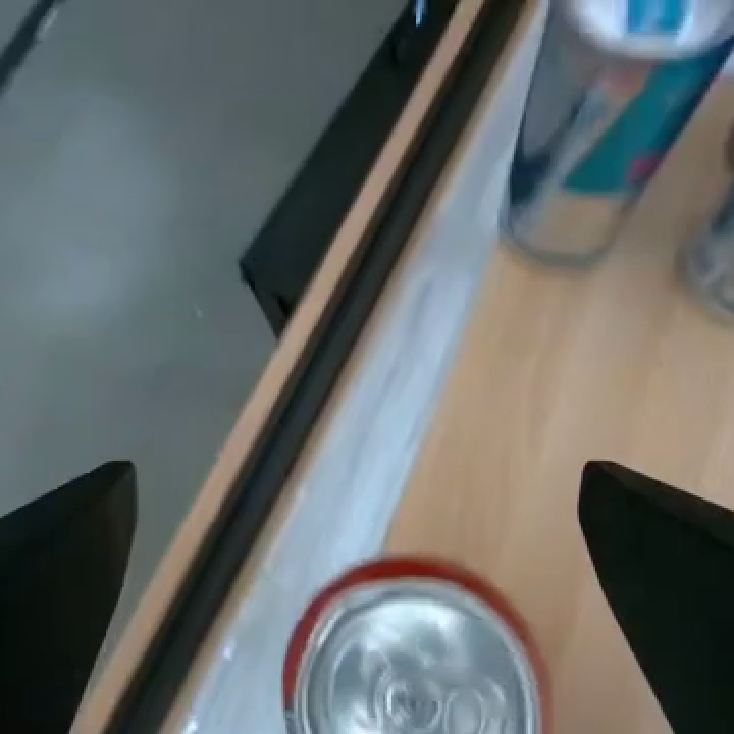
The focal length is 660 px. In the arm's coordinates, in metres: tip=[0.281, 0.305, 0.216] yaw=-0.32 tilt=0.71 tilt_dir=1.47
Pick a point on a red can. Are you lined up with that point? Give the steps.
Red can: at (414, 657)
Spot straight below the gripper: (395, 559)
Error right in the image ≈ 0.008 m
Error up in the image ≈ -0.029 m
Image right, in the arm's axes = (cos(yaw), sin(yaw)) = (cos(-0.32), sin(-0.32)) = (0.949, -0.315)
Image up, in the arm's axes = (-sin(yaw), cos(yaw)) = (0.315, 0.949)
Move = error right * image right + error up * image up = 0.008 * (0.949, -0.315) + (-0.029) * (0.315, 0.949) = (-0.002, -0.030) m
New position = tip + move = (0.281, 0.305) + (-0.002, -0.030) = (0.279, 0.275) m
Length of the move = sqrt((-0.002)^2 + (-0.030)^2) = 0.030 m
Lined up (within 0.02 m)? 0.030 >= 0.02, so no
